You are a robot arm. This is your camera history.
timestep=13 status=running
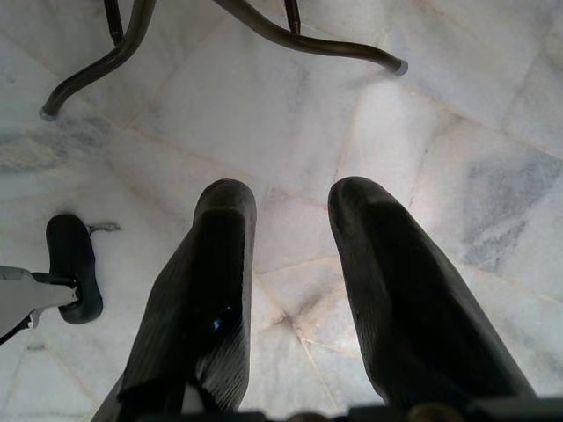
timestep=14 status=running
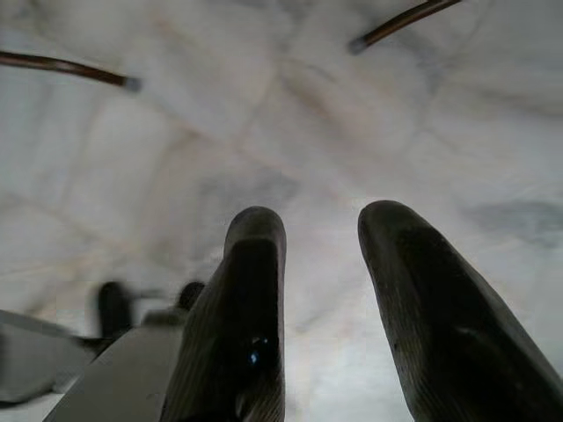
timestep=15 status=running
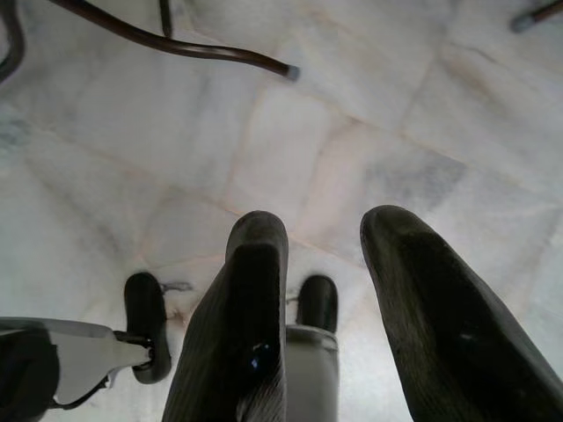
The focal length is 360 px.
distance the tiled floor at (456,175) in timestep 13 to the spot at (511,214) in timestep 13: 12.9 centimeters
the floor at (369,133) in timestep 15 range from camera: 66.6 centimeters
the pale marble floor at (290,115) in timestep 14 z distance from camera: 65.7 centimeters
